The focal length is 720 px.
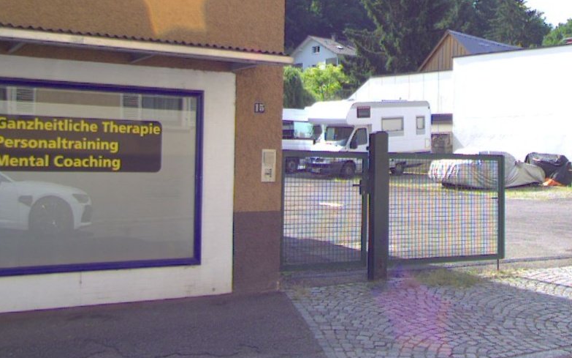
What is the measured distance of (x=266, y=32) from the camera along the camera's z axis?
7795mm

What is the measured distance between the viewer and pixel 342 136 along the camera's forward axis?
2764 centimetres

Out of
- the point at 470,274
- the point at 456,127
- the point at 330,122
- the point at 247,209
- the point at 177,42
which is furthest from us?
the point at 456,127

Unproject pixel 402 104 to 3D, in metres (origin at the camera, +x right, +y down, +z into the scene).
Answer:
(4.80, -2.95, 29.34)

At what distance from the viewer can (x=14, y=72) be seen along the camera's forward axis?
6589 millimetres

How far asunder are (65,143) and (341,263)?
3676 mm

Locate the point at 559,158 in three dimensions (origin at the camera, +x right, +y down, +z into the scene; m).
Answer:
(9.87, -0.70, 25.42)

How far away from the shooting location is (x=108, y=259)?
7.06 meters

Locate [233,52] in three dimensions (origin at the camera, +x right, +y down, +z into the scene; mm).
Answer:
(-482, -1119, 6609)

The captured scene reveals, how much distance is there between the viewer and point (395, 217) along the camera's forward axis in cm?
1388

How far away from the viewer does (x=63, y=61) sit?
677 centimetres

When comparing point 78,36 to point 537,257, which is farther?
point 537,257

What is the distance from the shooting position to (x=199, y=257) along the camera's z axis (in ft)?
24.7

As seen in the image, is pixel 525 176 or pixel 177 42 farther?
pixel 525 176

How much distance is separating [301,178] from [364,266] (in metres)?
16.3

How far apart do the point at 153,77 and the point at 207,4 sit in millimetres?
936

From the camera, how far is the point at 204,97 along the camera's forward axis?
24.5 ft

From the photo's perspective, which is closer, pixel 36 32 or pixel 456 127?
pixel 36 32

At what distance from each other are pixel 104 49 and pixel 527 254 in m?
6.45

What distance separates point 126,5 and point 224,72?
46.7 inches

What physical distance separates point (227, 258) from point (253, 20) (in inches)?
96.7

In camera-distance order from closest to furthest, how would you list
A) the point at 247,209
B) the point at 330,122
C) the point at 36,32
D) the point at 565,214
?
1. the point at 36,32
2. the point at 247,209
3. the point at 565,214
4. the point at 330,122

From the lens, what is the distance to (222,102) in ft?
24.9
